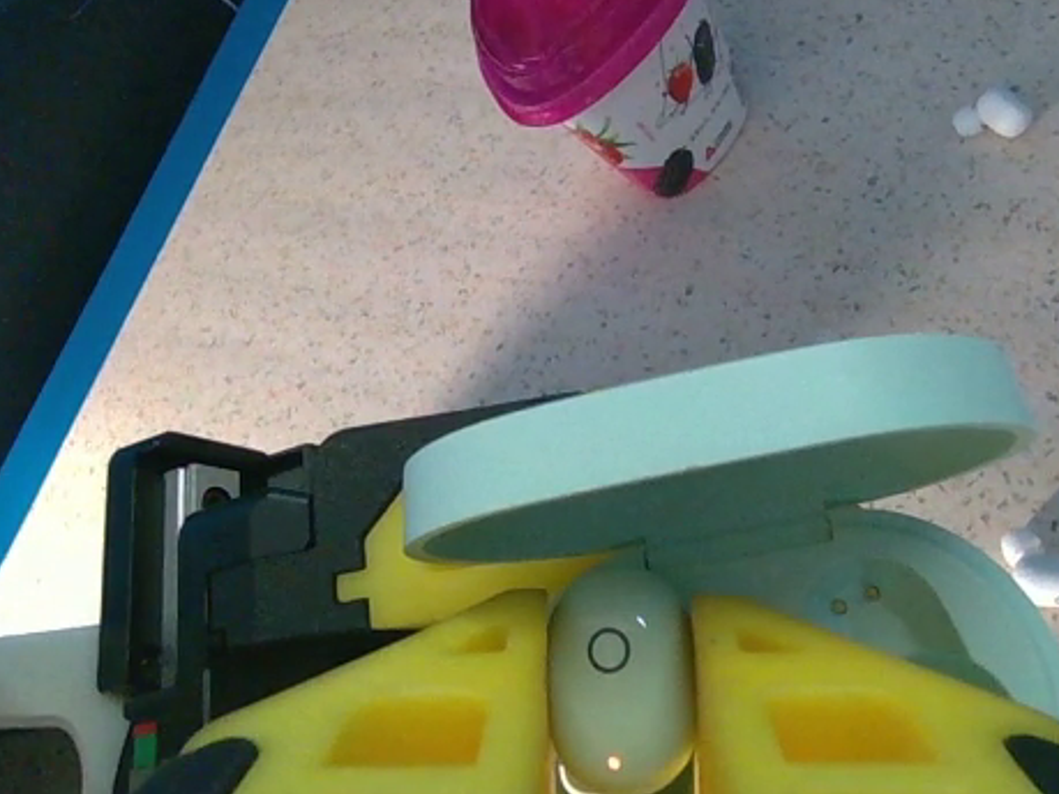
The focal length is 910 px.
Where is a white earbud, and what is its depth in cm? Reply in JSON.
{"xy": [1053, 578], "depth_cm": 26.3}
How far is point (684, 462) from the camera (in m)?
0.068
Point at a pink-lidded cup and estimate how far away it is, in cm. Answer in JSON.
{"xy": [601, 45], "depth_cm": 31.7}
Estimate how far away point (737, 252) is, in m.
0.377
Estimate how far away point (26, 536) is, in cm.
53.8
